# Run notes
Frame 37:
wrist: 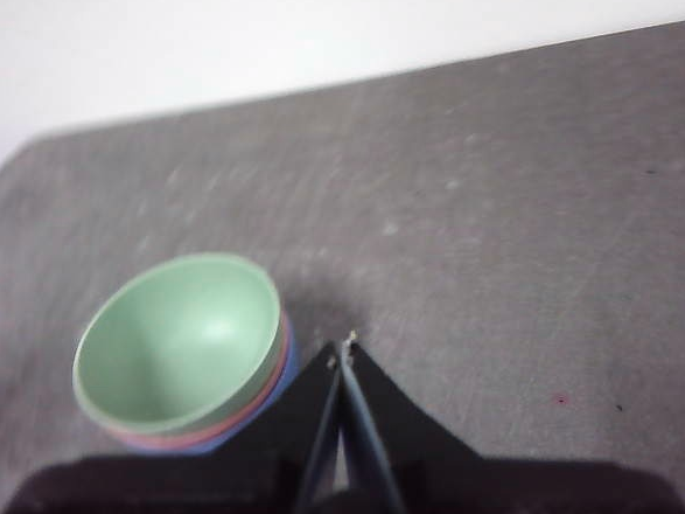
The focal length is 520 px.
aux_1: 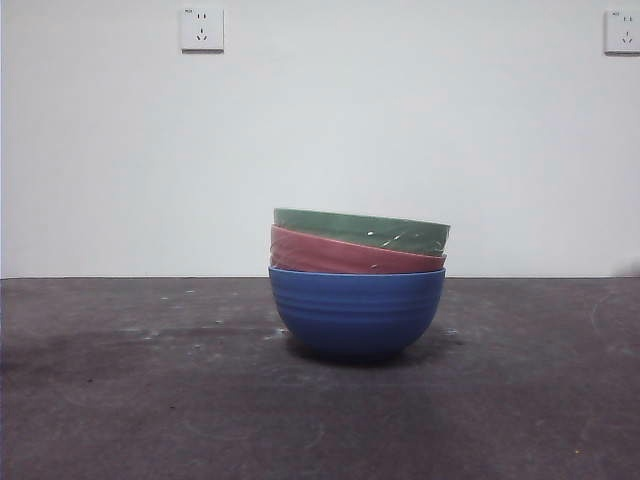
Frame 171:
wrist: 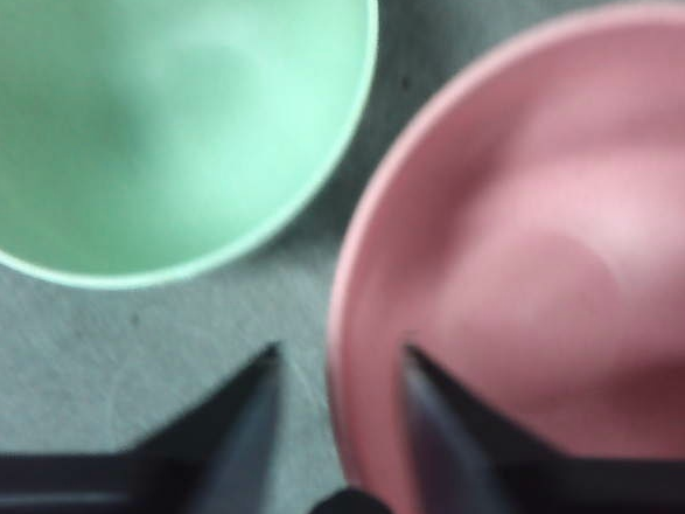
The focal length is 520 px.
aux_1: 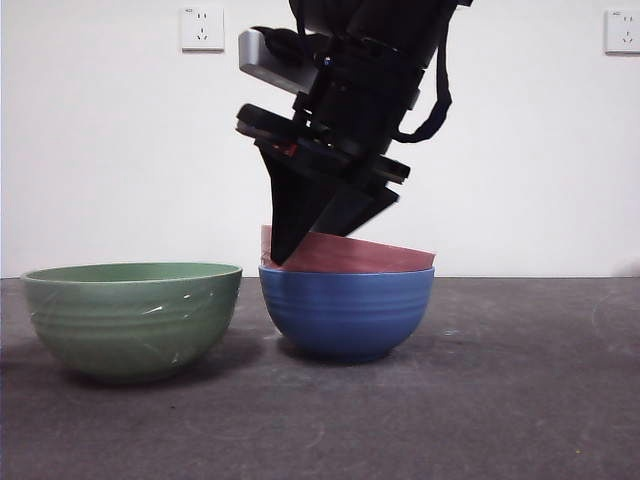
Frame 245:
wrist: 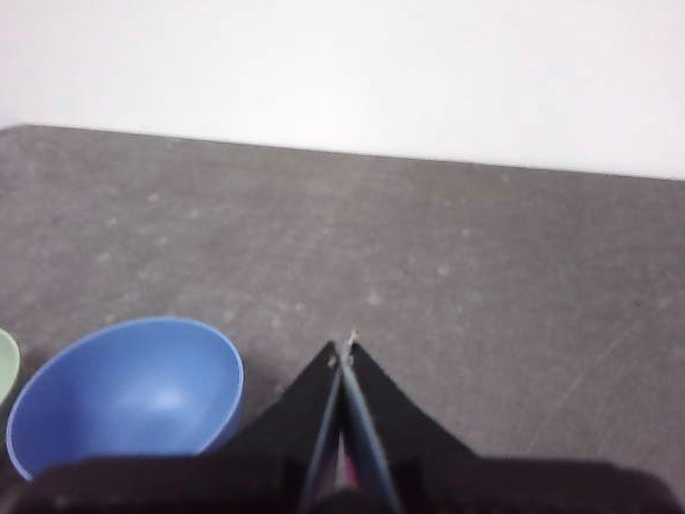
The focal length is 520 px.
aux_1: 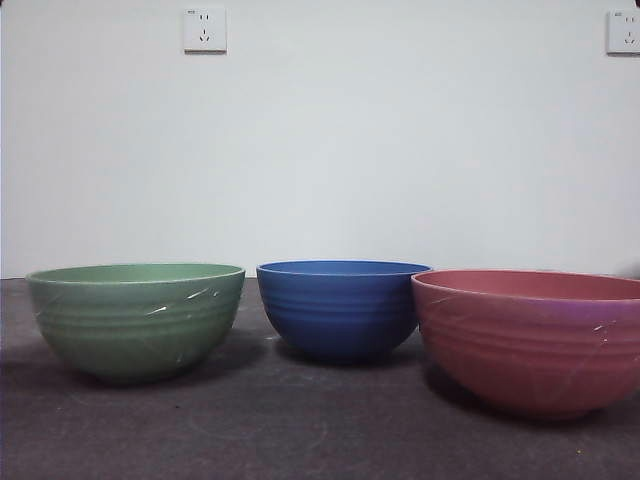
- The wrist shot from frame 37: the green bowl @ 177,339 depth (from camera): 46.5 cm
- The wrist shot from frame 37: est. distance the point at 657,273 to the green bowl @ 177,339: 40.4 cm
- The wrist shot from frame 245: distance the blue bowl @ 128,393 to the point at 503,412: 29.5 cm
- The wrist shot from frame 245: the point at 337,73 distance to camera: 76.8 cm
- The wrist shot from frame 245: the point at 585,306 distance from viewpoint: 51.5 cm
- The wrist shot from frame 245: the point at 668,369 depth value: 44.7 cm
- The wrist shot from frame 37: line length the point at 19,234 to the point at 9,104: 34.6 cm
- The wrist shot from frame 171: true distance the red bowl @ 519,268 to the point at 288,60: 12.3 cm
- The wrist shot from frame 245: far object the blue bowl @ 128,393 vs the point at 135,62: the point at 135,62
